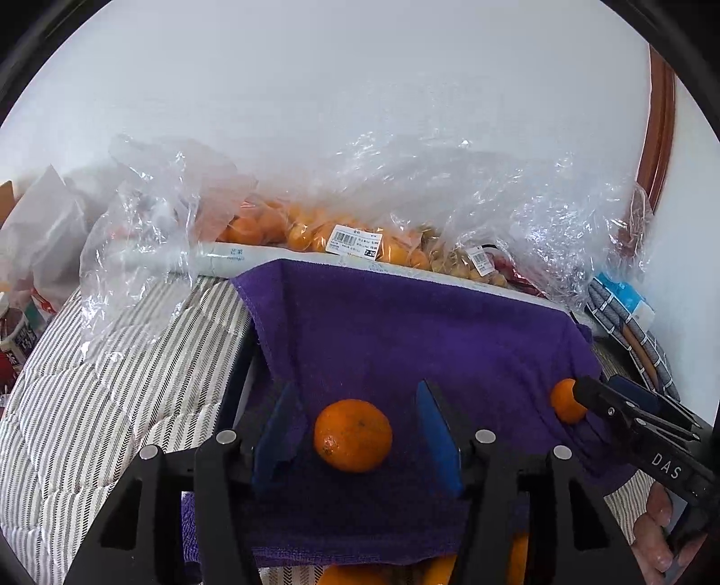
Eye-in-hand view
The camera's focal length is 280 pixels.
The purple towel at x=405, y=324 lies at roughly 24.0 centimetres from the camera.
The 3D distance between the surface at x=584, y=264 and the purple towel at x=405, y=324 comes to 26.6 centimetres.
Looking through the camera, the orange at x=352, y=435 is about 12.7 centimetres away.
